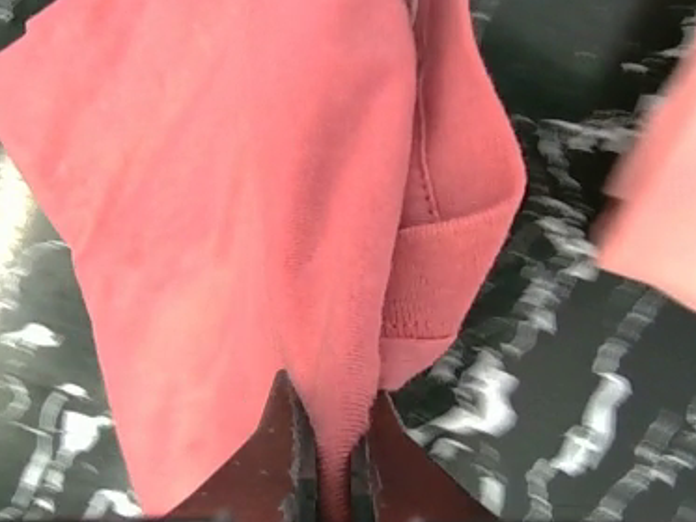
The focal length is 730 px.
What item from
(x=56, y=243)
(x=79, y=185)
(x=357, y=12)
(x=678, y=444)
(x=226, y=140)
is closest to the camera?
(x=357, y=12)

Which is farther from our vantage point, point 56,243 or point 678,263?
point 56,243

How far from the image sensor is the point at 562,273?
1.082 feet

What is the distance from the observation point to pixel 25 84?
302 millimetres

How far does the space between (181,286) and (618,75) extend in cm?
20.5

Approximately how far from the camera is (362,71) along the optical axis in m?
0.156

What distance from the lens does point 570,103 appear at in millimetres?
319

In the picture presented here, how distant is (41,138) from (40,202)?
2.6 centimetres

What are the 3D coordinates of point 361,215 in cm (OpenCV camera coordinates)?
(0.2, -0.9, 14.1)

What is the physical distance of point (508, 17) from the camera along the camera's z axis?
313 mm

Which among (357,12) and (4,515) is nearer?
(357,12)

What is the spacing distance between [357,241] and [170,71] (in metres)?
0.172

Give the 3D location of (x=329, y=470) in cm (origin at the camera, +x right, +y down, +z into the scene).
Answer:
(-0.3, 3.3, 11.5)

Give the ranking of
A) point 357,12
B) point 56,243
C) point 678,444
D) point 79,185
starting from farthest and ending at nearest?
point 678,444 > point 56,243 > point 79,185 > point 357,12

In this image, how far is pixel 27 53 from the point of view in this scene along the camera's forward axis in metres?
0.302

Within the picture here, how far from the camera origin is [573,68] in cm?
31.7

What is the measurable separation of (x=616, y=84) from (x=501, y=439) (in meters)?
0.167

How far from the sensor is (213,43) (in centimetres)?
26.7

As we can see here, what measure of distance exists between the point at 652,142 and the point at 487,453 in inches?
6.29

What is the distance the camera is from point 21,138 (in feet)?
1.001

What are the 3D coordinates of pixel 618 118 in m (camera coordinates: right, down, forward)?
(0.118, -0.062, 0.320)

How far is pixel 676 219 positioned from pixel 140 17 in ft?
0.709

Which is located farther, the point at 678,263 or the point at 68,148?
the point at 68,148
